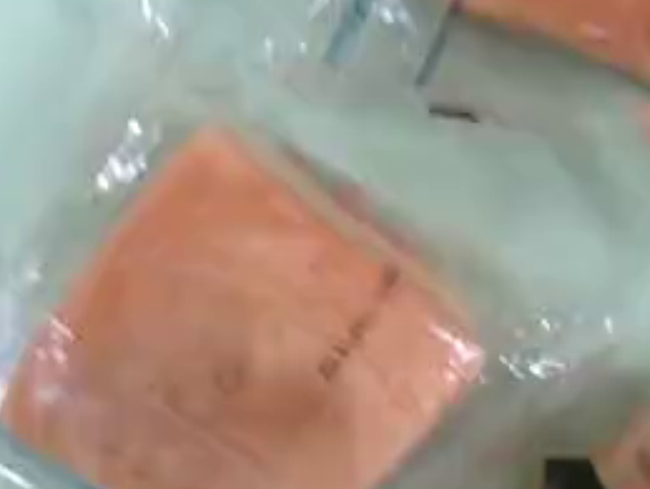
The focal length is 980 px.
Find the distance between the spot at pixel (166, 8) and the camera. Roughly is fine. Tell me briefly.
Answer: Approximately 21 centimeters.
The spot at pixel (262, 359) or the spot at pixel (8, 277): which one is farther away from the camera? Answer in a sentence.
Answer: The spot at pixel (8, 277) is more distant.
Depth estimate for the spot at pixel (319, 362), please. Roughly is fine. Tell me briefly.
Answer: 19 centimeters, roughly.
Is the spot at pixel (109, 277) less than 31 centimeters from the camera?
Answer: yes
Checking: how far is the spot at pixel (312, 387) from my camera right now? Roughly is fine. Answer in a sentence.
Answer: The camera is 20 centimeters from the spot at pixel (312, 387).
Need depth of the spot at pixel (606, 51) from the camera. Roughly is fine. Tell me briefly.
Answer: Roughly 19 centimeters from the viewpoint.
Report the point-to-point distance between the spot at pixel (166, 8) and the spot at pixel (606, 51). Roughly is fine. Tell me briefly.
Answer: ~10 centimeters
